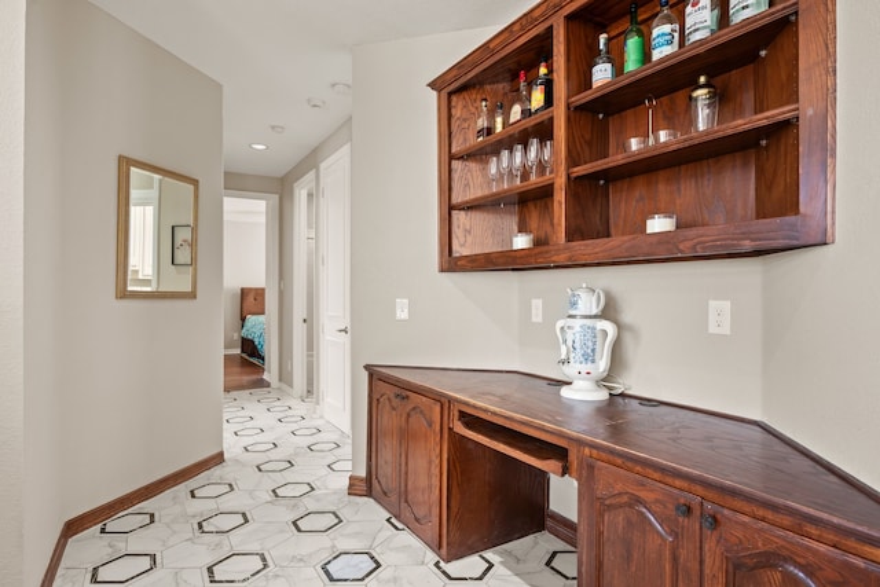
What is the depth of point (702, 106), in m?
1.553
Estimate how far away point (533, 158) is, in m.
2.134
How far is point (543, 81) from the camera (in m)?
2.045
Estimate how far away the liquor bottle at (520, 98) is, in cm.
219.9
